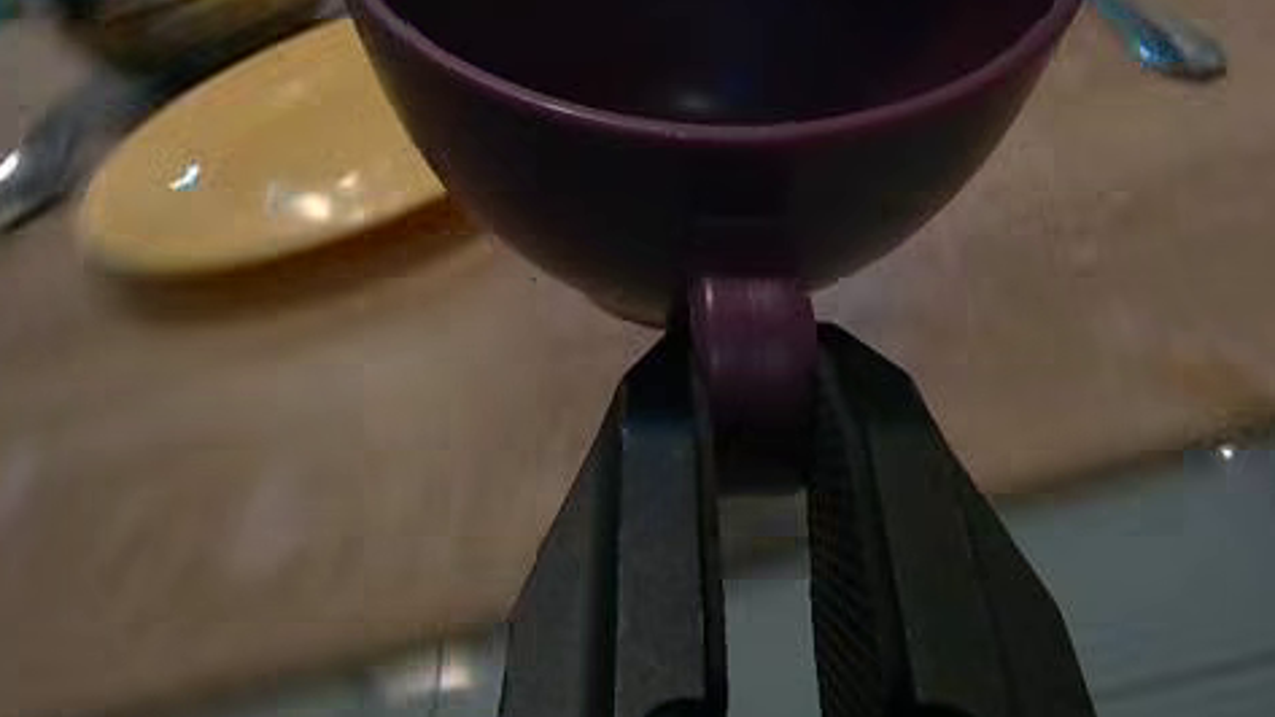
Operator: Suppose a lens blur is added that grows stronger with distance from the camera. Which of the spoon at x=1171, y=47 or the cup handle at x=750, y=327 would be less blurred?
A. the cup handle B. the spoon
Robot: A
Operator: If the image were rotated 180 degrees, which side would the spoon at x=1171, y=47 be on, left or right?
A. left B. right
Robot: A
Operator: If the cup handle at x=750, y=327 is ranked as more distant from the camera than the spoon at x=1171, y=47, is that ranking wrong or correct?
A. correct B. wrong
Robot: B
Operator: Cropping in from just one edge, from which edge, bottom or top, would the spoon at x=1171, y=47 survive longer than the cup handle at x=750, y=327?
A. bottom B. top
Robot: A
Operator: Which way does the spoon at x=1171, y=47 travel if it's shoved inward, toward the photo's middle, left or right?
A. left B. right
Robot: A
